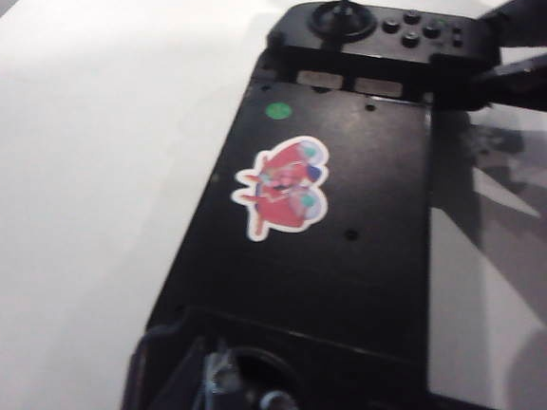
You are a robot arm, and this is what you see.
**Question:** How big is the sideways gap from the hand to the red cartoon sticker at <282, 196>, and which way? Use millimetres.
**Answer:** Something like 20 millimetres to the right.

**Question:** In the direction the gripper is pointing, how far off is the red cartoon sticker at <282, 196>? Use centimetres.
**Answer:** Still 7.1 centimetres.

